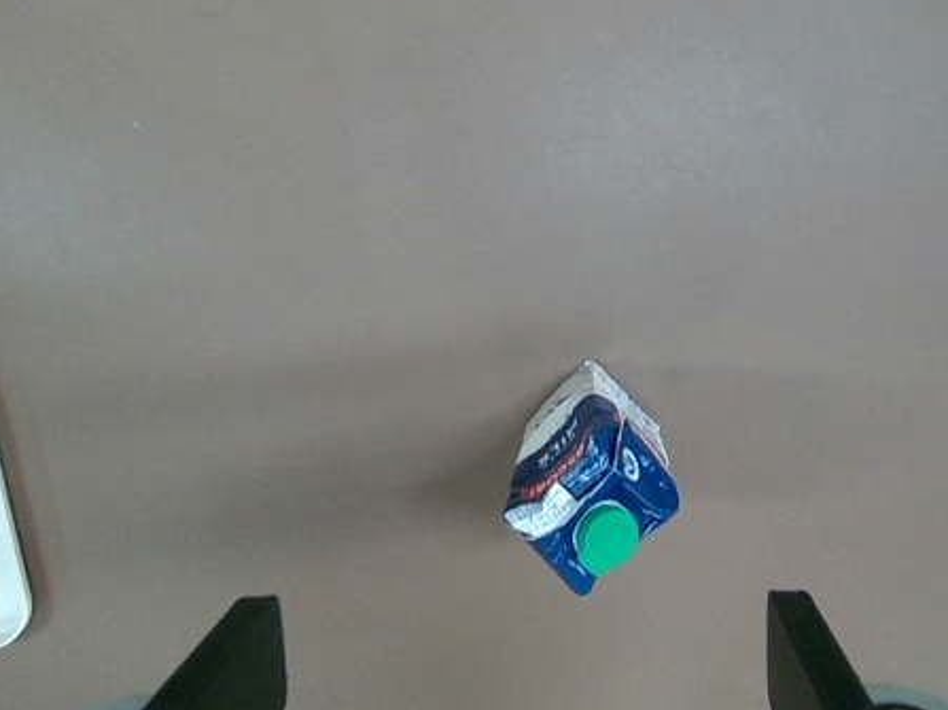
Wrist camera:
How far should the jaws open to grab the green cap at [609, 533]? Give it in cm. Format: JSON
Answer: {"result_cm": 3.4}
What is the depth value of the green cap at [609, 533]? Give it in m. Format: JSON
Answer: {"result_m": 0.419}
